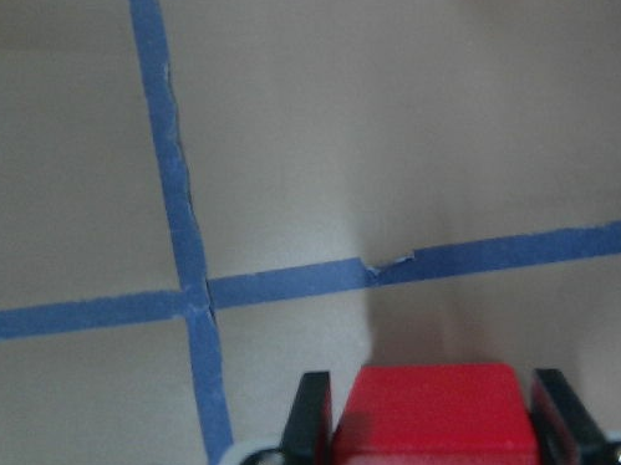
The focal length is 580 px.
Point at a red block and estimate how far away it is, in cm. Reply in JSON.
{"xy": [441, 428], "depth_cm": 14.3}
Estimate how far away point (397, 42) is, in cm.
17.3
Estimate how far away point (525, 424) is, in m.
0.14
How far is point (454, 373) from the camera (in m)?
0.17
